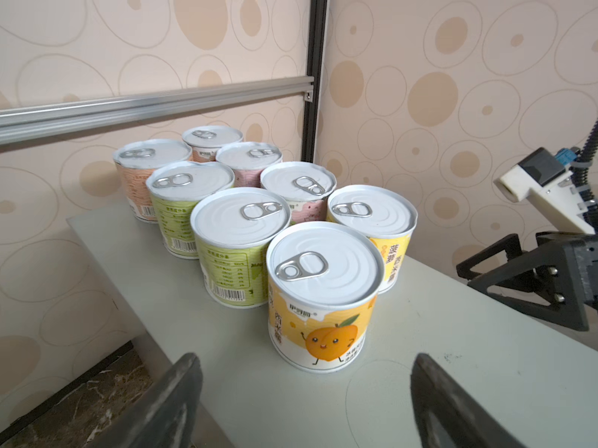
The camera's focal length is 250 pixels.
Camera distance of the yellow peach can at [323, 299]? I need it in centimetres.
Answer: 13.7 centimetres
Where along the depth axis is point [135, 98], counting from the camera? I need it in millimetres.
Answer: 393 millimetres
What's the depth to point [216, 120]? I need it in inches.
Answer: 21.4 inches
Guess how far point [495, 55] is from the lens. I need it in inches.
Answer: 18.5 inches
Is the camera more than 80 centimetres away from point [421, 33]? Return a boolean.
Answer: false
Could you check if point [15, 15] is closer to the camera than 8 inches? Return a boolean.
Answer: false
